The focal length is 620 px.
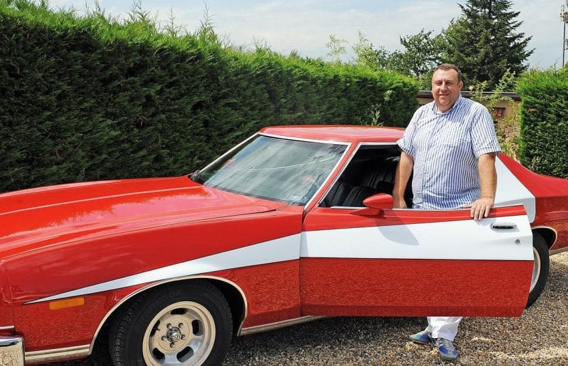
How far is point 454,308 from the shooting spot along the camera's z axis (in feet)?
13.2

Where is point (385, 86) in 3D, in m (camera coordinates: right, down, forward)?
(2.08, -1.98, 12.68)

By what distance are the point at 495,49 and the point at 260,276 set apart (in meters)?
54.4

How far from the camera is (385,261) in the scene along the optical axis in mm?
3861

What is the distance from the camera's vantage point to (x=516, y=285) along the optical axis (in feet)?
13.1

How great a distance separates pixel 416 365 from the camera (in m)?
4.11

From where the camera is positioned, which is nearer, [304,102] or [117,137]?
[117,137]

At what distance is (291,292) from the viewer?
3.74 m

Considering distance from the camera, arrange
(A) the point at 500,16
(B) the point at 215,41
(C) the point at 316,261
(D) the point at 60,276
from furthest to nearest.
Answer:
(A) the point at 500,16 > (B) the point at 215,41 > (C) the point at 316,261 > (D) the point at 60,276

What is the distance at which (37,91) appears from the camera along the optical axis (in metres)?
6.77

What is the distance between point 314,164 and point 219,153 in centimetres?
471

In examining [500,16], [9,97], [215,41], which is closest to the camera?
[9,97]

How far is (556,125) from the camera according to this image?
41.8 feet

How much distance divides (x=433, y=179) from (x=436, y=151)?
0.63 feet

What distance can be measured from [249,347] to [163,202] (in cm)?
118

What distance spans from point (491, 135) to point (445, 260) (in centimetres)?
88

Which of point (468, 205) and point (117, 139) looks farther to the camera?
point (117, 139)

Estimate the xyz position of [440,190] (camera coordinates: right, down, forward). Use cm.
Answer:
(106, 5, 422)

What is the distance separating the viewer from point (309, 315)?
3.90 m

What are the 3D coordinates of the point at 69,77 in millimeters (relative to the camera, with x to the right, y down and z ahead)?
(-2459, -1210, 7022)

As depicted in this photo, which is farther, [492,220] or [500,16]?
[500,16]

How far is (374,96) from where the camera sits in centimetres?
1246

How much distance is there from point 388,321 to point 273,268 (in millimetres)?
1554
